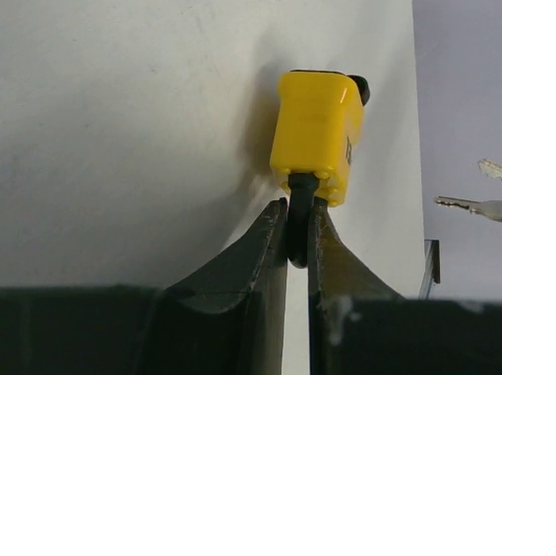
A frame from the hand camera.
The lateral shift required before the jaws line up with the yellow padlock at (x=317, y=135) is 0.6 cm to the right.
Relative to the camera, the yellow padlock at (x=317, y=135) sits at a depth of 13.4 cm.
